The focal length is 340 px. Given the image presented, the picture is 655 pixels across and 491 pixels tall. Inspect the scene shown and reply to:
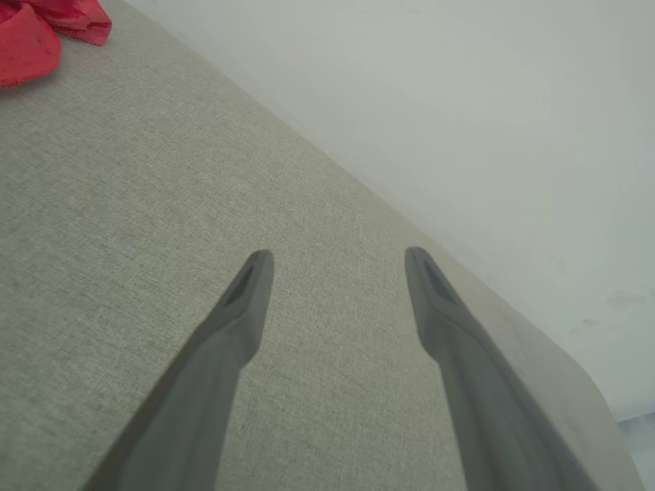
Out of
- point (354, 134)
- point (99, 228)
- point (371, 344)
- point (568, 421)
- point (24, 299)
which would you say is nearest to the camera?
point (24, 299)

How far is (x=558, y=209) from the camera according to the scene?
0.622m

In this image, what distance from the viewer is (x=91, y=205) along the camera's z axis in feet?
0.662

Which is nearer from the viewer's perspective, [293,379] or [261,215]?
[293,379]

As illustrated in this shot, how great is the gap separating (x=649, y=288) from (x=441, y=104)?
0.648m

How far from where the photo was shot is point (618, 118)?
504mm

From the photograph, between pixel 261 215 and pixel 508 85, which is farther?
pixel 508 85

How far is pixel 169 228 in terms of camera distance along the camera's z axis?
22.3cm

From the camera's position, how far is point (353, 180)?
0.439 meters

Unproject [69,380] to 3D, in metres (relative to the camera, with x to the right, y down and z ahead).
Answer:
(-0.115, 0.060, 0.154)

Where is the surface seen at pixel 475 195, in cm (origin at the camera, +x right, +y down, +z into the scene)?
(29.5, -10.0, 64.1)

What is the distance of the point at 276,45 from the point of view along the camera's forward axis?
0.555 m

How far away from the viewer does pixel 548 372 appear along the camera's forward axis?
46.0cm

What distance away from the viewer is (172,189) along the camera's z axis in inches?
9.54

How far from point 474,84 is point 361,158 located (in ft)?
0.766

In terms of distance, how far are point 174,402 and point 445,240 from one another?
2.335 feet

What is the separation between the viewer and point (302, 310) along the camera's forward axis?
9.78 inches

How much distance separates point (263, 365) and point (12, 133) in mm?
201

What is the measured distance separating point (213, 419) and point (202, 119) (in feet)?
0.985

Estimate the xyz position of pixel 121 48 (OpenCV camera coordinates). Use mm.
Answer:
(-188, -180, 306)

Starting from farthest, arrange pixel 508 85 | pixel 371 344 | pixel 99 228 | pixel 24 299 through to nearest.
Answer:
pixel 508 85 → pixel 371 344 → pixel 99 228 → pixel 24 299

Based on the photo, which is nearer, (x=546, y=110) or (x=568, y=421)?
(x=568, y=421)

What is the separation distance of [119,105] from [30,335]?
0.183m
